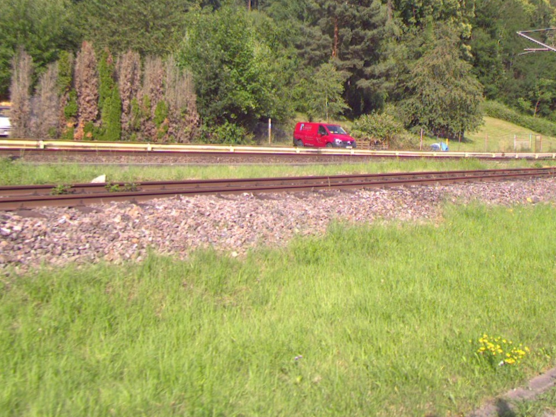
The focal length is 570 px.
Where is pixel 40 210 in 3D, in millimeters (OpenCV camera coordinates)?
(-2623, 16, 6325)

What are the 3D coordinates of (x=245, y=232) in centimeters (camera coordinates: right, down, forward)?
(-39, 28, 706)

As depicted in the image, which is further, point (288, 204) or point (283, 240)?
point (288, 204)

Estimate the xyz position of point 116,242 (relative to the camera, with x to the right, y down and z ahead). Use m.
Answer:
(-1.68, 0.34, 6.00)

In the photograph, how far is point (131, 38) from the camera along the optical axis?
41383 mm

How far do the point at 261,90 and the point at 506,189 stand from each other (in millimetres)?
17998

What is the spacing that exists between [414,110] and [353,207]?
5426cm

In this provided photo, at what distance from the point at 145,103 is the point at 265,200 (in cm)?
1823

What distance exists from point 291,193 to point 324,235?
183 centimetres

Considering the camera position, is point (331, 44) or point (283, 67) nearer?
point (283, 67)

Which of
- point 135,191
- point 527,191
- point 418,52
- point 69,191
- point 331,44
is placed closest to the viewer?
point 69,191

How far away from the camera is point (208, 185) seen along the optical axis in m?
10.2

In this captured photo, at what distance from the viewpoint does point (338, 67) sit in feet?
181

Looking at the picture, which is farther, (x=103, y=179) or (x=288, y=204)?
(x=103, y=179)

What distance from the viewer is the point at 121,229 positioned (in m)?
6.27

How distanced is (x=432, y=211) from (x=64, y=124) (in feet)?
57.7

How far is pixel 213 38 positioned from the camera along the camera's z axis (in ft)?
94.2

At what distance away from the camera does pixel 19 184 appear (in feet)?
30.0

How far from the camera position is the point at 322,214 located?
8.24 meters

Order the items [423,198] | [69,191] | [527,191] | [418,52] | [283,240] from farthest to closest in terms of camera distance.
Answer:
[418,52] > [527,191] > [423,198] > [69,191] > [283,240]

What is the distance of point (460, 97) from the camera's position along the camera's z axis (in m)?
58.3

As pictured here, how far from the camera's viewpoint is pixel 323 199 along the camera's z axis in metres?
8.58

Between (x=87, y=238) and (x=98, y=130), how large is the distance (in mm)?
18842
